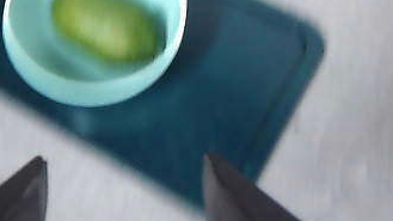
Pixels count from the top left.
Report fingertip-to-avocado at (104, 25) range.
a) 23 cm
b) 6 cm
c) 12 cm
a

